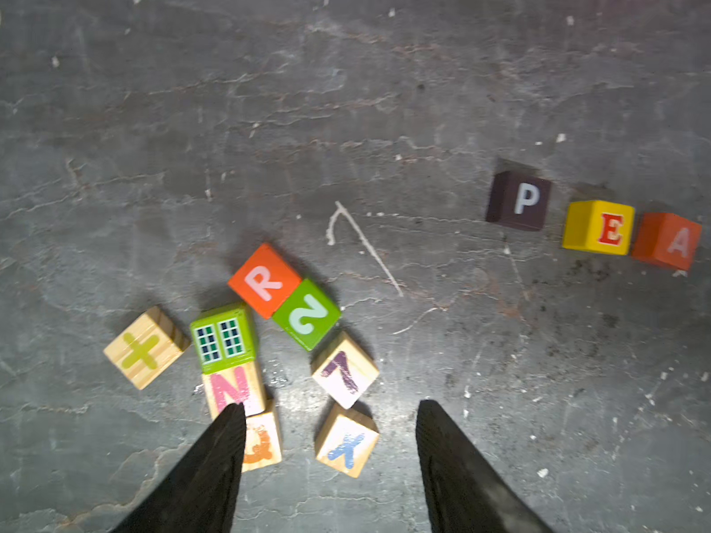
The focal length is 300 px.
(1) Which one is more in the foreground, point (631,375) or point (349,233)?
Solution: point (349,233)
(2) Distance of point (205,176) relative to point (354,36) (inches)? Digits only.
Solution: 4.6
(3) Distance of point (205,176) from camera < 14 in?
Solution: Yes.
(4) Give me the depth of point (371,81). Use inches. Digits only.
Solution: 7.0
